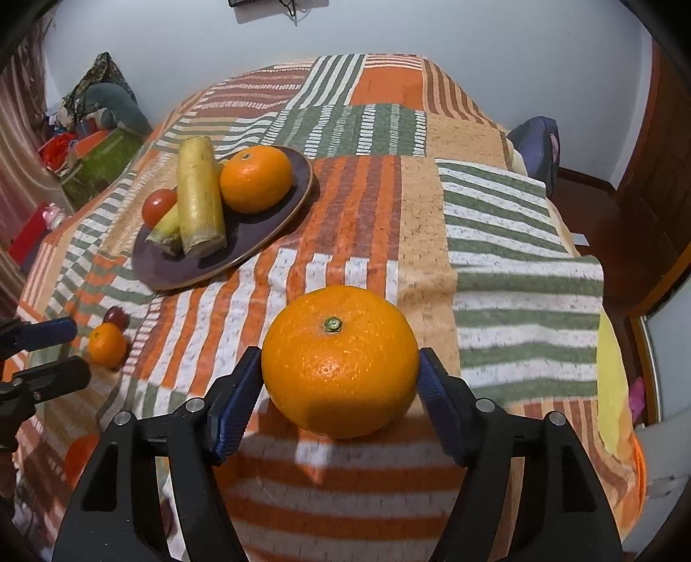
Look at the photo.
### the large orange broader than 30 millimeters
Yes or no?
yes

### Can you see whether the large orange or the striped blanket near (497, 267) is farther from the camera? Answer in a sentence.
The striped blanket lies farther out.

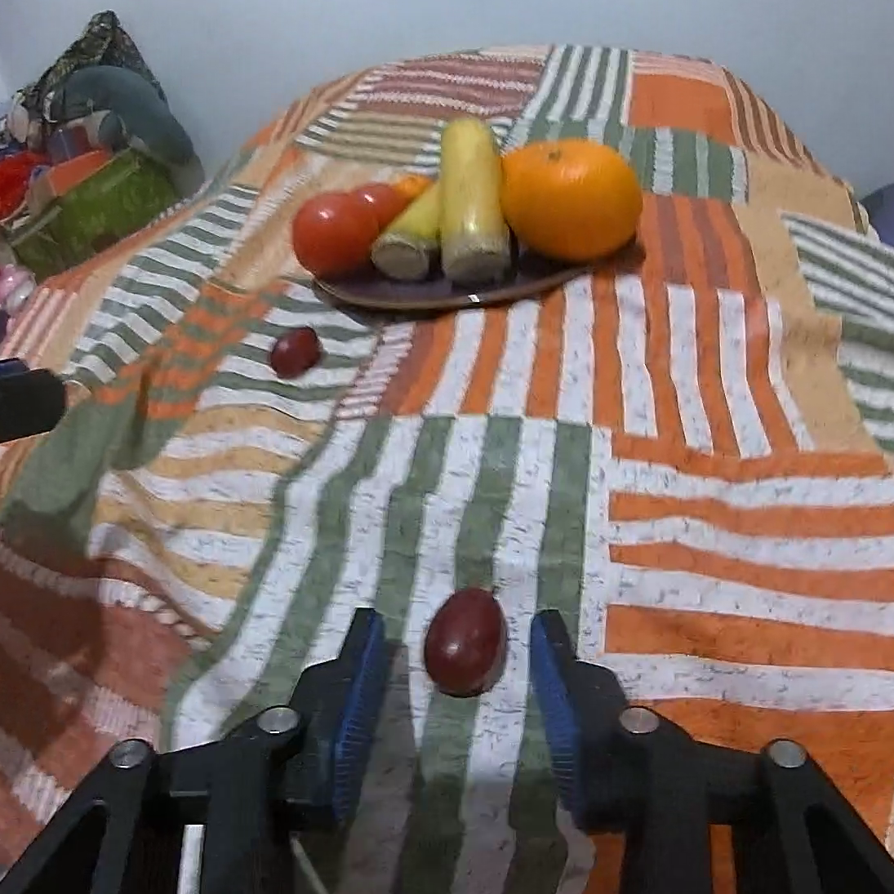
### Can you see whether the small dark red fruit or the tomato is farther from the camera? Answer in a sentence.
The tomato lies farther out.

